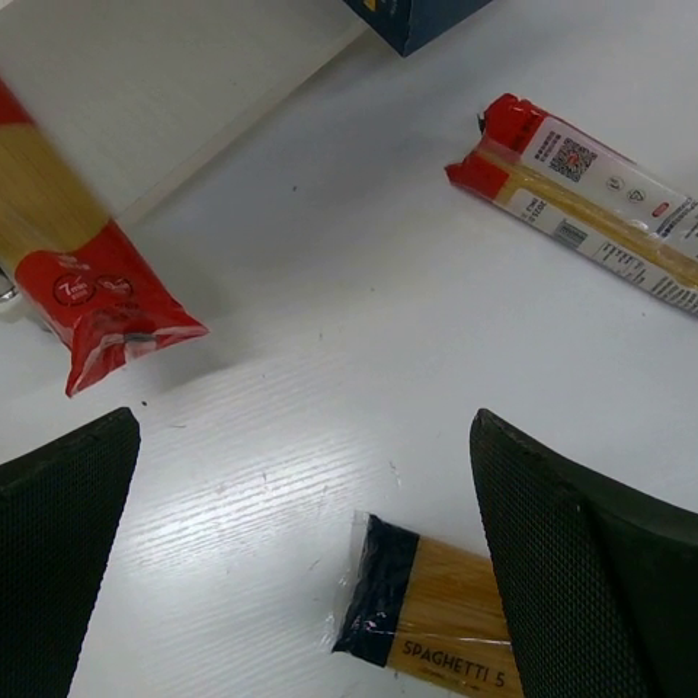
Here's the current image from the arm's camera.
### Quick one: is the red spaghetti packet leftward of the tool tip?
Yes.

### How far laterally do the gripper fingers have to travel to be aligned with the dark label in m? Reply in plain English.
Compared with the fingertips, the dark label sits off to the side by 0.040 meters right.

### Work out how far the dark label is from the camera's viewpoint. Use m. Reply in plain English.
Looking through the camera, the dark label is about 0.343 meters away.

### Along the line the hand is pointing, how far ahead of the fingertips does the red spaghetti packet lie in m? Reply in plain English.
Projected onto the approach axis, the distance from the fingertips to the red spaghetti packet comes to 0.182 meters.

